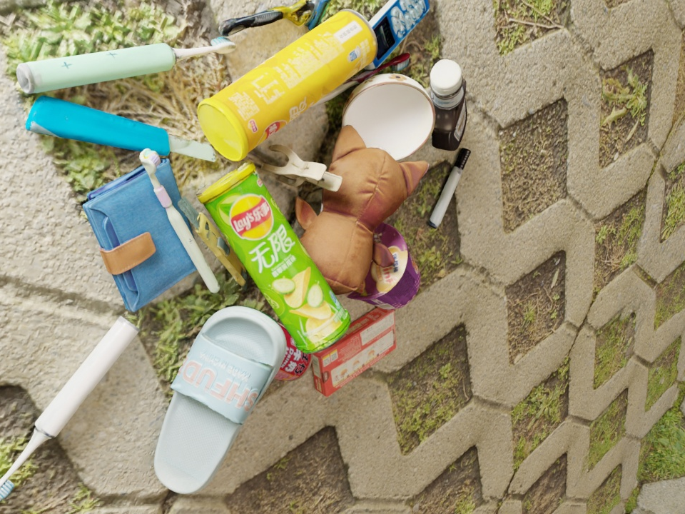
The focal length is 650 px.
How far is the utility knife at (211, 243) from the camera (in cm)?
72.0
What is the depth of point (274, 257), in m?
0.69
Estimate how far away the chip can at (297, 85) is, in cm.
71.2
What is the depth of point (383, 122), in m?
0.78
